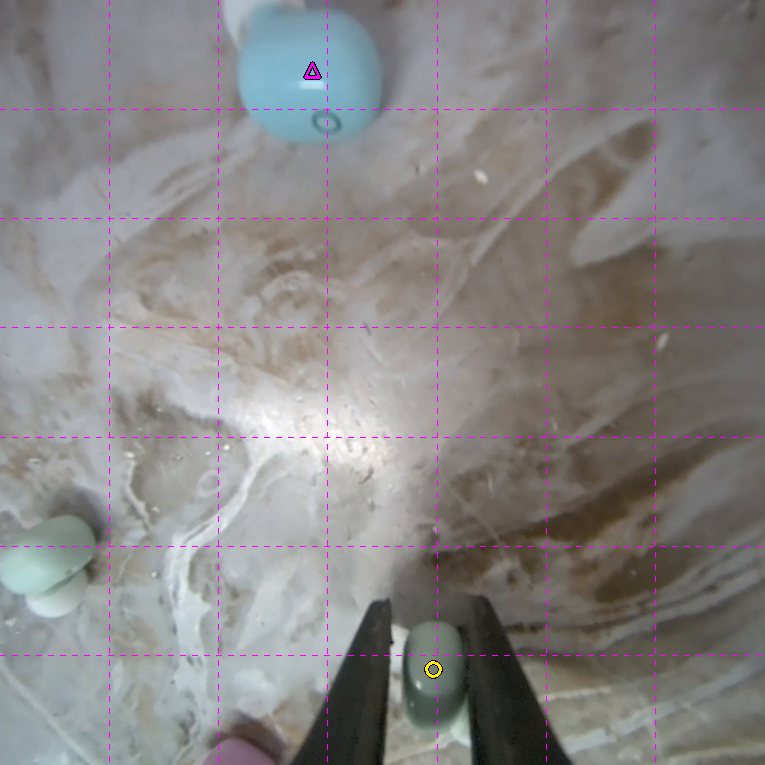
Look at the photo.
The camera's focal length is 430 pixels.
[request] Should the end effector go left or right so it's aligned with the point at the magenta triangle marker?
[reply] left
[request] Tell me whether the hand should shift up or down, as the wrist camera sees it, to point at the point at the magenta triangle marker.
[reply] up
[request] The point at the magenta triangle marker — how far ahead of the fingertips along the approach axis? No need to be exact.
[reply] approximately 1 cm
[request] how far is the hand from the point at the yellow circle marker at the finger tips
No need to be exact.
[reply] approximately 1 cm
